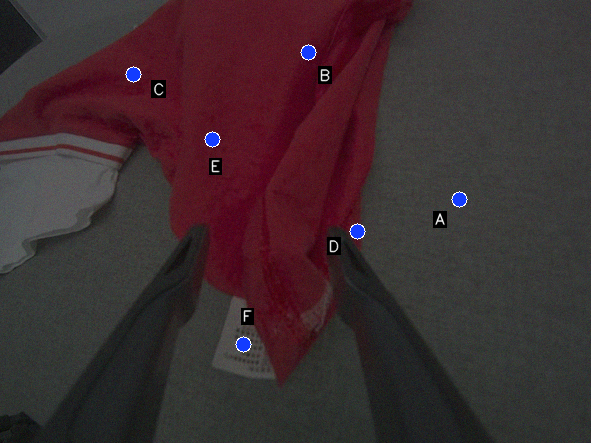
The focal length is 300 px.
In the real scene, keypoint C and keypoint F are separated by 20.5 cm, point to point.
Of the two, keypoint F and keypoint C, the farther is keypoint C.
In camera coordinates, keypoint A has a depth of 14.7 cm.
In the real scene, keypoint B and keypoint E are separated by 7.6 cm, point to point.
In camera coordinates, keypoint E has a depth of 15.1 cm.
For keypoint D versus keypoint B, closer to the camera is keypoint D.
